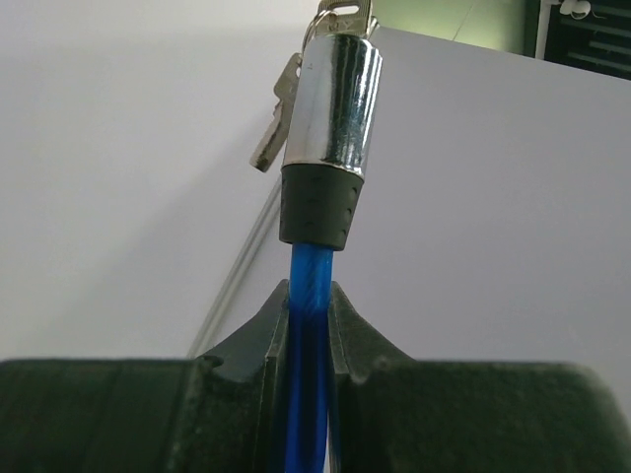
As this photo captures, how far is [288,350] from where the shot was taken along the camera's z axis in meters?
0.11

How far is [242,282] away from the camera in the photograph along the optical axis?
89.7 cm

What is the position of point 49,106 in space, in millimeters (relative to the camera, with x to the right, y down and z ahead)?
(-319, -161, 450)

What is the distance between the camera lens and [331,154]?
105 mm

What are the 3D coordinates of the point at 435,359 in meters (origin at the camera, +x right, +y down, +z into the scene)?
(0.208, 0.207, 0.676)

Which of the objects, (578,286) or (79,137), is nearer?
(79,137)

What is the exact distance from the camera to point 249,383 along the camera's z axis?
1.98 inches

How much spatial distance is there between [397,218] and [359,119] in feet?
2.14

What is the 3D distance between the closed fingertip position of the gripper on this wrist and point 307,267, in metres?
0.04

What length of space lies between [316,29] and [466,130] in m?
0.66

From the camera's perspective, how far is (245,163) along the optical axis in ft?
2.46

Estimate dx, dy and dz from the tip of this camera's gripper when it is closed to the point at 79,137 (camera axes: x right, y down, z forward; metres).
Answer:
(-0.306, -0.155, 0.342)

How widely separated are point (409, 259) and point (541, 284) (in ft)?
0.72

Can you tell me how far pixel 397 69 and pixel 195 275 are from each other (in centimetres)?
59.9

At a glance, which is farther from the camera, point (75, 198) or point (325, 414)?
point (75, 198)

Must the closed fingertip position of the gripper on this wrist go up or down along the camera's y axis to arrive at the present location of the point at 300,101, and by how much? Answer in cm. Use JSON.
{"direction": "up", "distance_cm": 5.9}

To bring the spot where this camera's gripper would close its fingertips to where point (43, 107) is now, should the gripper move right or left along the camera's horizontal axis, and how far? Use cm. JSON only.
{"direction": "left", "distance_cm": 31.9}

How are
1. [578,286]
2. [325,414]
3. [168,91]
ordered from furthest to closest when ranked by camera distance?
[578,286] > [168,91] > [325,414]

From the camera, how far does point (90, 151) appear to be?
511 mm

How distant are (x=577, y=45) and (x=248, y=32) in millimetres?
4655

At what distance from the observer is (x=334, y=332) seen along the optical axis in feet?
0.31

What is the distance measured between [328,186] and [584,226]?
25.57 inches

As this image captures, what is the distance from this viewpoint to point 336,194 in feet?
0.35

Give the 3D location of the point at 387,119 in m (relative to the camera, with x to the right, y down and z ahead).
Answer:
(0.142, -0.250, 0.780)

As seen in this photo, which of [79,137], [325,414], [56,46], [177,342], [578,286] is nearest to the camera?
[325,414]

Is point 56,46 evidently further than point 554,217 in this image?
No

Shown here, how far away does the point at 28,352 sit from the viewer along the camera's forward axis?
1.916 ft
